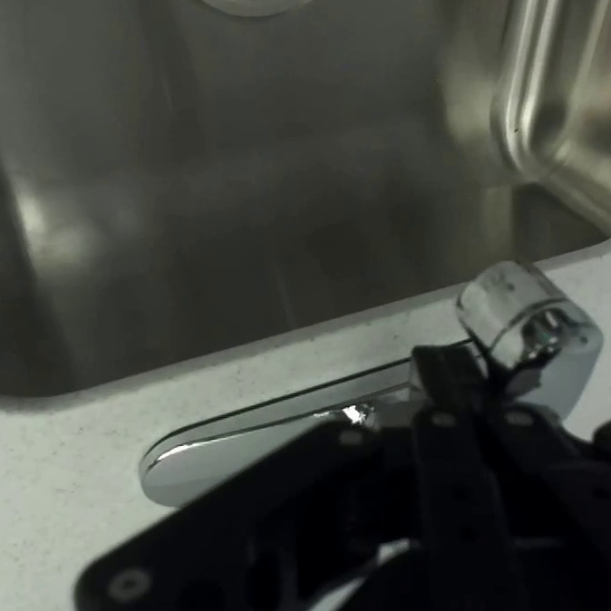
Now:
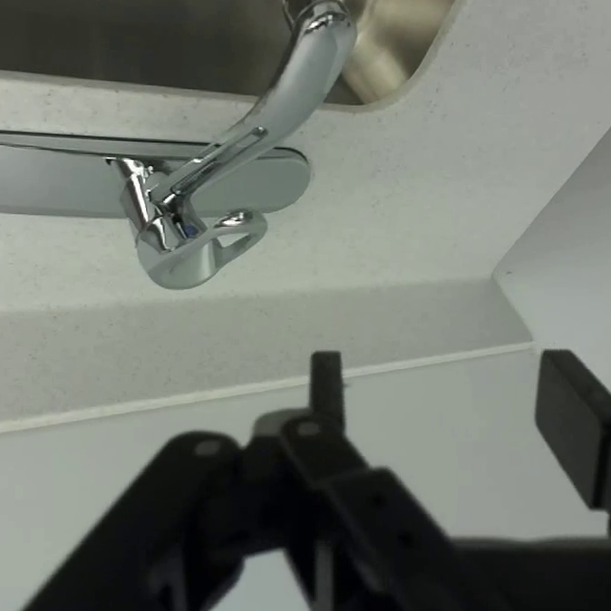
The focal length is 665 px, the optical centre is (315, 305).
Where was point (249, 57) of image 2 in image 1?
[436, 220]
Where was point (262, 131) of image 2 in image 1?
hidden
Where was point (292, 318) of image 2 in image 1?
hidden
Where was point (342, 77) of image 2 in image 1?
[566, 211]
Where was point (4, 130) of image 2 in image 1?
[199, 422]
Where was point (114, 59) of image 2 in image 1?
[297, 290]
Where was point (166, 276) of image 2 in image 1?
hidden
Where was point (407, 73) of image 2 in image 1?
out of view
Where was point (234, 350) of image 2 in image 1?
hidden
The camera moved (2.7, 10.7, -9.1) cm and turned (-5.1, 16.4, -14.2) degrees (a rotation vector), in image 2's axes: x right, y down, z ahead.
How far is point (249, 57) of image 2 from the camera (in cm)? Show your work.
In image 1: (436, 220)
Lens distortion: small
Corrected for the turn = (436, 220) rotated by (5.1, -16.4, 14.2) degrees = (271, 170)
Parallax in y = 170 - 57 = 113 px
Pixels from centre = 170 - 305 = -135 px
Depth = (focal length · move down - pixels from centre · move ahead) / parallax = (665 · 10.7 - (-135) · (-9.1)) / 113 = (7115.5 - 1228.5) / 113 = 5887 / 113 = 52.1 cm
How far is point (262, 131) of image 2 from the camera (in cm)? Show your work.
In image 1: hidden, so can't triangulate
Depth by eye ≈ 30.5 cm
